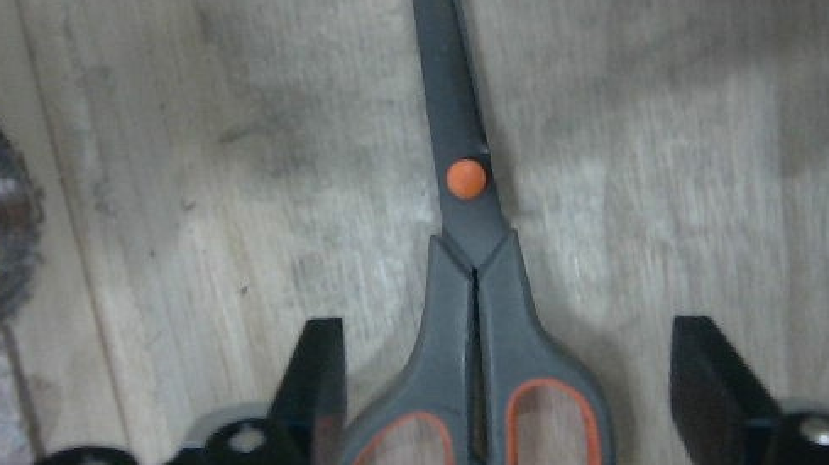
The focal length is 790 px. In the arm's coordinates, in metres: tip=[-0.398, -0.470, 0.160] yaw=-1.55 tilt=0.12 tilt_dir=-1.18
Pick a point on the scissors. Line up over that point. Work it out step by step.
Scissors: pixel (479, 300)
Where the gripper would land: (483, 278)
Offset right in the image ~ -0.001 m
Offset up in the image ~ -0.006 m
Image right, in the arm's axes = (cos(yaw), sin(yaw)) = (cos(-1.55), sin(-1.55)) = (0.021, -1.000)
Image up, in the arm's axes = (-sin(yaw), cos(yaw)) = (1.000, 0.021)
Move = offset right * image right + offset up * image up = -0.001 * (0.021, -1.000) + (-0.006) * (1.000, 0.021) = (-0.006, 0.001) m
Target = tip + move = (-0.398, -0.470) + (-0.006, 0.001) = (-0.404, -0.469) m
Length of the move = sqrt((-0.006)**2 + 0.001**2) = 0.006 m
Lined up to begin with (within 0.02 m)? 0.006 < 0.02, so yes
